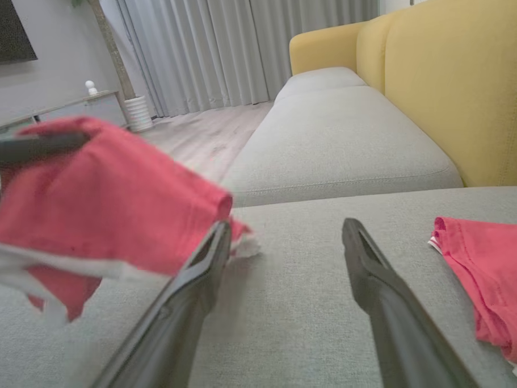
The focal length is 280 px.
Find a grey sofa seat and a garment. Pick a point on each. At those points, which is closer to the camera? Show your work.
Grey sofa seat: pixel (286, 337), depth ≈ 24.3 cm
Garment: pixel (107, 212), depth ≈ 20.1 cm
Comparison: 20.1 < 24.3
Answer: garment
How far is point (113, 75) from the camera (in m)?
3.04
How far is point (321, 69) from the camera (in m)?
2.49
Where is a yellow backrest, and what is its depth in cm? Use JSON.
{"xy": [516, 74], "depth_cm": 44.5}
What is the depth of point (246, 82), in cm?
353.8
